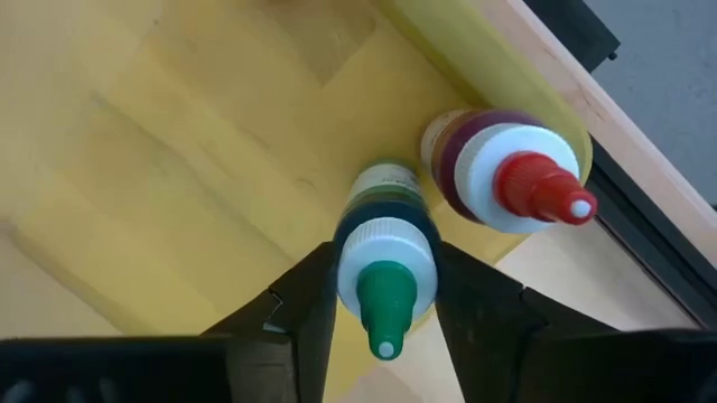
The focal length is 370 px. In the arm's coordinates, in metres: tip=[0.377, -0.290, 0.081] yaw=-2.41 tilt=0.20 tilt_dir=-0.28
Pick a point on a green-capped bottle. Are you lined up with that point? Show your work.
Green-capped bottle: at (387, 274)
Where the gripper would land: (390, 261)
Gap right in the picture ≈ -0.001 m
Gap up in the picture ≈ 0.003 m
Picture right, in the arm's axes = (cos(yaw), sin(yaw)) = (cos(-2.41), sin(-2.41)) = (-0.744, -0.668)
Picture up, in the arm's axes = (-sin(yaw), cos(yaw)) = (0.668, -0.744)
Move = gap right × picture right + gap up × picture up = -0.001 × (-0.744, -0.668) + 0.003 × (0.668, -0.744) = (0.003, -0.002) m
New position = tip + move = (0.377, -0.290) + (0.003, -0.002) = (0.380, -0.292) m
Length of the move = √(0.003² + (-0.002)²) = 0.004 m
Lined up (within 0.02 m)? 0.004 < 0.02, so yes
